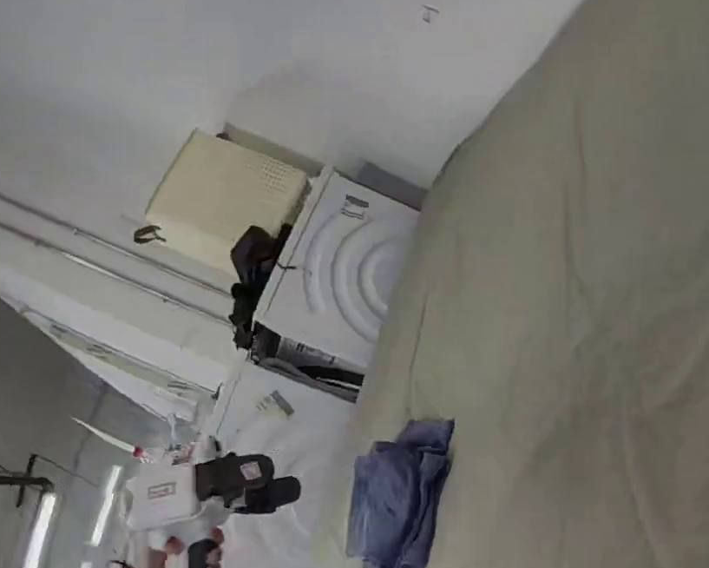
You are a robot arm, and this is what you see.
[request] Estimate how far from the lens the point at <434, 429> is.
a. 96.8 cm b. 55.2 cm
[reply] b. 55.2 cm
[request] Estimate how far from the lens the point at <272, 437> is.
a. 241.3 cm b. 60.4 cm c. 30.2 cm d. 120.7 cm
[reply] d. 120.7 cm
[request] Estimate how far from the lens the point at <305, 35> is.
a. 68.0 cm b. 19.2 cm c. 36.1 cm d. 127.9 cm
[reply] d. 127.9 cm
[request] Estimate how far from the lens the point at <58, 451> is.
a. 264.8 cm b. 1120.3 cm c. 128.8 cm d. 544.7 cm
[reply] d. 544.7 cm
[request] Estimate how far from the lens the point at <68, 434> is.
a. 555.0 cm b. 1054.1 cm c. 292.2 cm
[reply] a. 555.0 cm
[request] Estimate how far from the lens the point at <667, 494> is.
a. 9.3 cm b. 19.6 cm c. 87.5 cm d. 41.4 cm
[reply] b. 19.6 cm
